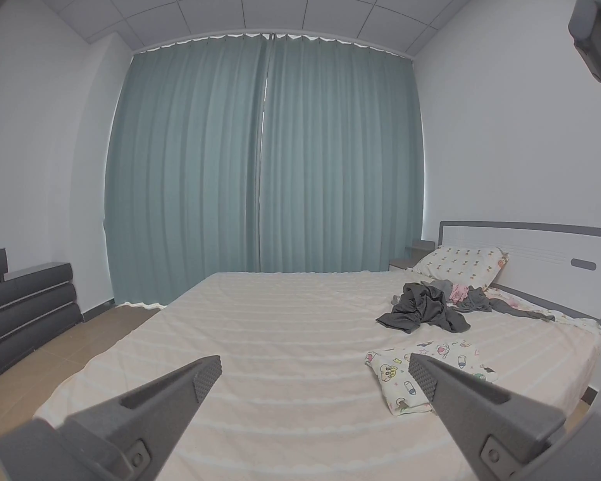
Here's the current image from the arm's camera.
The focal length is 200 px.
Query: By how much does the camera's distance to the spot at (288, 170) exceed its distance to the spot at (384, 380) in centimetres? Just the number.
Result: 140.5
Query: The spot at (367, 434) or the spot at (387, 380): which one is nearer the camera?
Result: spot at (367, 434)
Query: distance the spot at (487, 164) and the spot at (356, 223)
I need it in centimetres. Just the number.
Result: 121.1
